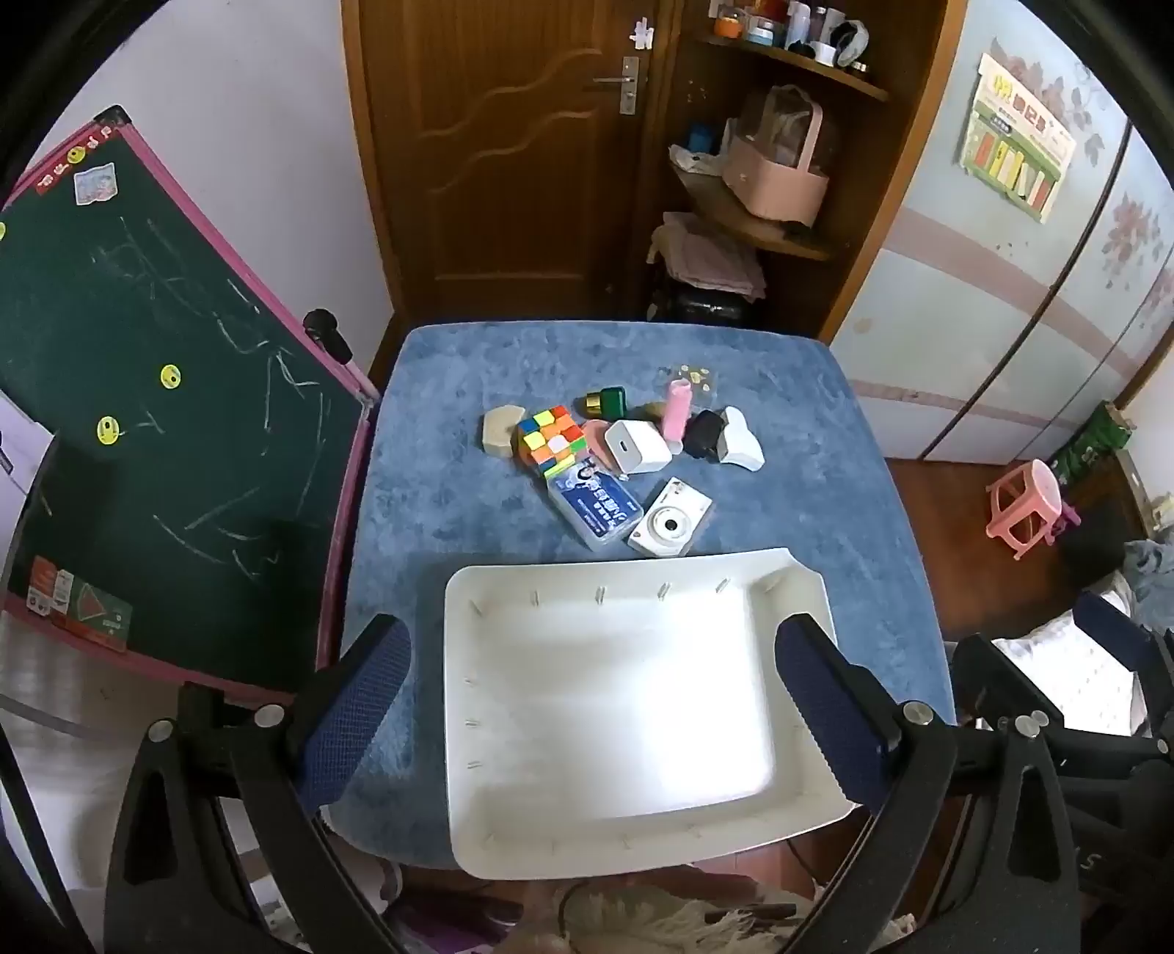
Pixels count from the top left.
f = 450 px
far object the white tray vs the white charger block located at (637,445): The white charger block.
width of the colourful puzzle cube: 66 mm.
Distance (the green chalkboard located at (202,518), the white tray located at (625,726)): 487 mm.
